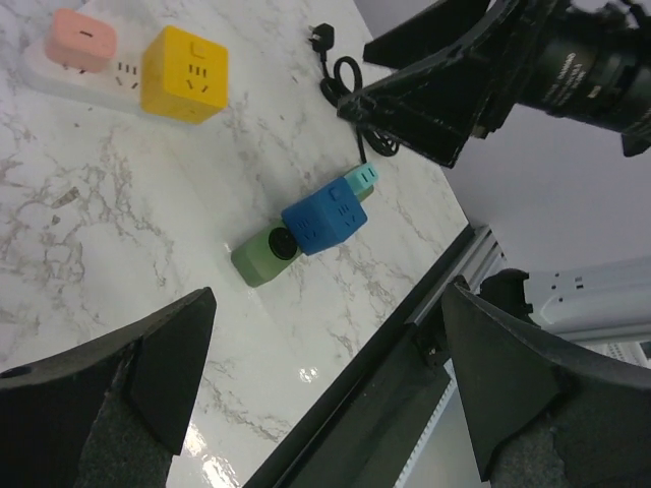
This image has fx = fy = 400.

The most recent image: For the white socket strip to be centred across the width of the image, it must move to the right.
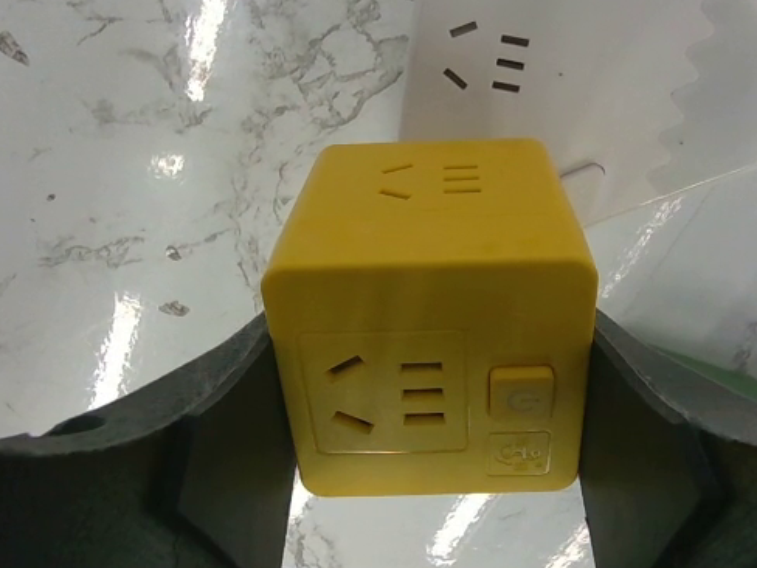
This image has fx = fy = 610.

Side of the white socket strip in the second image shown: right.
